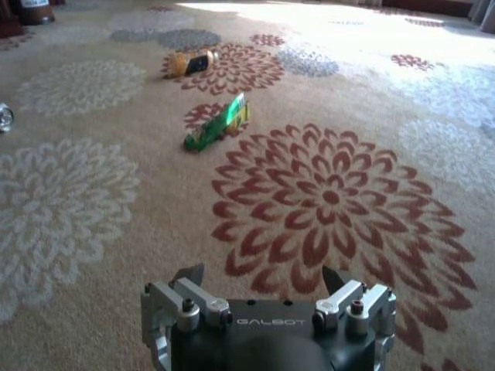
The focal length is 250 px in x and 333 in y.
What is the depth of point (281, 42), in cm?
148.6
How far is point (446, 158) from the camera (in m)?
0.731
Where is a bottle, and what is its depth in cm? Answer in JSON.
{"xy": [182, 63], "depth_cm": 102.6}
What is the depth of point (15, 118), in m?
0.760
